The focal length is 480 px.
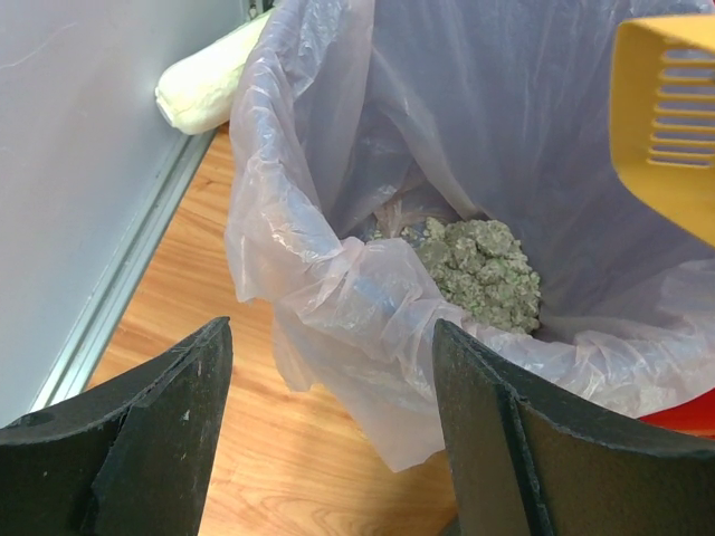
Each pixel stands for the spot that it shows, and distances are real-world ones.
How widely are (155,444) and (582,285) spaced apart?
13.48 inches

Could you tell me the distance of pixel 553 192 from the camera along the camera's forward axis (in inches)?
14.84

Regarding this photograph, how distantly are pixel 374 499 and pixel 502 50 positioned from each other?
349 millimetres

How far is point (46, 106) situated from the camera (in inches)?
13.72

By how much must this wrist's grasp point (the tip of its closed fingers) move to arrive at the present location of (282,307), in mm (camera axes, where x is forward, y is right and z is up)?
(27, -20, 5)

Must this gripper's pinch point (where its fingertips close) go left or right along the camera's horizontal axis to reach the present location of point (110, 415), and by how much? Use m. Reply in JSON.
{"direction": "left", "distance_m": 0.030}

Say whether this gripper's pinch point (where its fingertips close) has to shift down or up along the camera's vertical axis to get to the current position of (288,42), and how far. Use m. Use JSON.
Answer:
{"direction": "up", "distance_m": 0.122}

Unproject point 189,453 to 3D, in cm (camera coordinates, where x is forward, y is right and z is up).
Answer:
(10.3, -3.7, -4.0)

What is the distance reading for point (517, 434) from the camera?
0.083 meters

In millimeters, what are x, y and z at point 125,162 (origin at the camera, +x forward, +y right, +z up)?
(469, -230, 105)

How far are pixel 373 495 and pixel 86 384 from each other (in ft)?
0.881

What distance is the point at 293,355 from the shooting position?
195 millimetres

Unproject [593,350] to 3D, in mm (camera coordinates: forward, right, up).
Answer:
(169, 81, -28)

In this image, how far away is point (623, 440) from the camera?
6.6 centimetres

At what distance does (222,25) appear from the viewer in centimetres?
58.1

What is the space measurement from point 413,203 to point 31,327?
0.353 meters

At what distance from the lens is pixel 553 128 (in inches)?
13.37

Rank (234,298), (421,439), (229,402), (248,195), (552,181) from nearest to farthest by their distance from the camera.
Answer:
1. (248,195)
2. (421,439)
3. (552,181)
4. (229,402)
5. (234,298)

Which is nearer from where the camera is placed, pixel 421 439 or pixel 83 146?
pixel 421 439

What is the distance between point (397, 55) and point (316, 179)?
89mm

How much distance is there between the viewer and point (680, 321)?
186mm

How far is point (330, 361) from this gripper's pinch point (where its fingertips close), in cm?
4.1

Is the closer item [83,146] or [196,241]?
[83,146]

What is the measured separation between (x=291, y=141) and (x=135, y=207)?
0.366 m

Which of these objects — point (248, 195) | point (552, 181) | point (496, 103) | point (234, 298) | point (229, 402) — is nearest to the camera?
point (248, 195)

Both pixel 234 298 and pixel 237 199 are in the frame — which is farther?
pixel 234 298

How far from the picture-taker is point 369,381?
191mm
